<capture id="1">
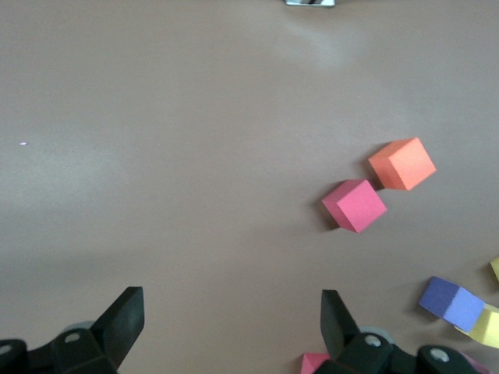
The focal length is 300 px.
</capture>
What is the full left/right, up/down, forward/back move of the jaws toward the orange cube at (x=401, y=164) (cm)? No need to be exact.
24 cm to the right, 8 cm up, 31 cm forward.
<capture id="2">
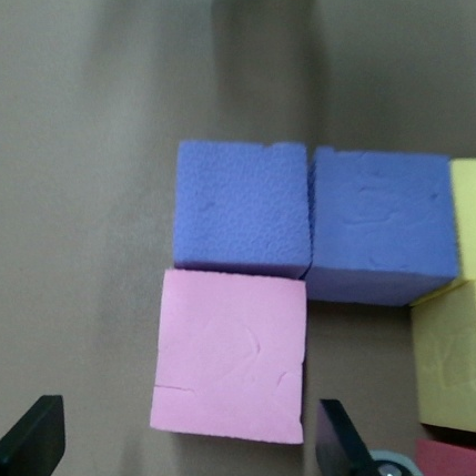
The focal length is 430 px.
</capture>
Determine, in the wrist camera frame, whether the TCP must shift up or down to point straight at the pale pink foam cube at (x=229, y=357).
Up.
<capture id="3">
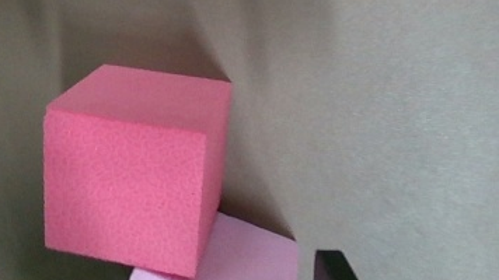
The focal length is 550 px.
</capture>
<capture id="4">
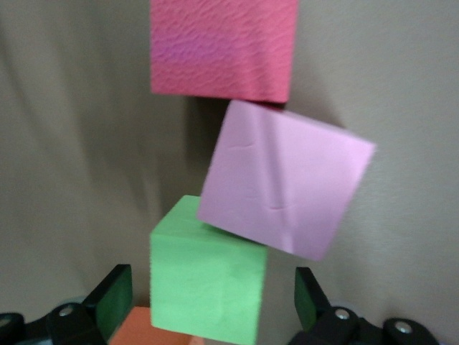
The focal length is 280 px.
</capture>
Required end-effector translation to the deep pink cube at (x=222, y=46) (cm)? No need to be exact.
1 cm to the right, 12 cm up, 4 cm back.
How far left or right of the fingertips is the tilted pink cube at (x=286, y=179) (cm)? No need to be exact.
3 cm to the right.
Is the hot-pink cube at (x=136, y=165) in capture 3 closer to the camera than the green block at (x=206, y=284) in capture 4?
No.
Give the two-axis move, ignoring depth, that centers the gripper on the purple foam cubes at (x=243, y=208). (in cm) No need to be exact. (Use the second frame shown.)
2 cm to the right, 8 cm up.
